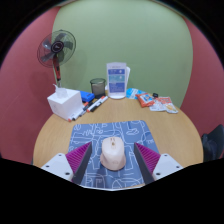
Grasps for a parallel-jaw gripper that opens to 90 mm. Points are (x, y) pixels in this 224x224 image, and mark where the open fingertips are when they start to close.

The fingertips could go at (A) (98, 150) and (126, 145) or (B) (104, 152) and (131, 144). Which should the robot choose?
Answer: A

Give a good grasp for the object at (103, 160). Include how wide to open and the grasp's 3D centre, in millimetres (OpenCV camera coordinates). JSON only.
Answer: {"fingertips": [[97, 155], [127, 151]], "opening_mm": 90, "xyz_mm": [2, 123, 236]}

